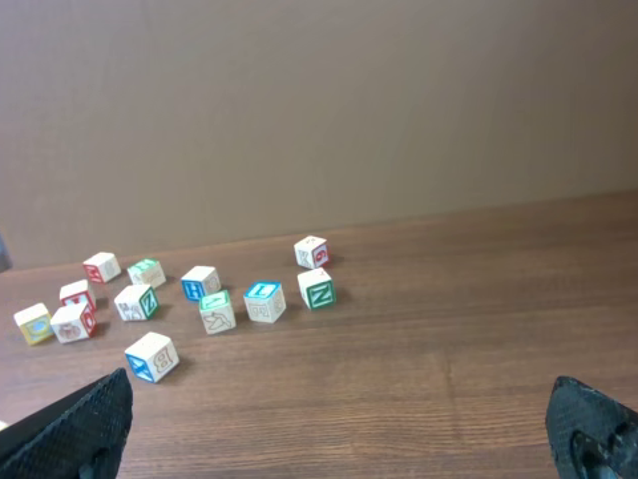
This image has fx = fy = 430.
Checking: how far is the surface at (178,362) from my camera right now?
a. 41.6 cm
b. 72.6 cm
a
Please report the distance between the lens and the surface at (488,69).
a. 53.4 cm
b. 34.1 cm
a
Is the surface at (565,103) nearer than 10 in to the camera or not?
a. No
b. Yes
a
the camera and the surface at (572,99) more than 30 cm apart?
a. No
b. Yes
b
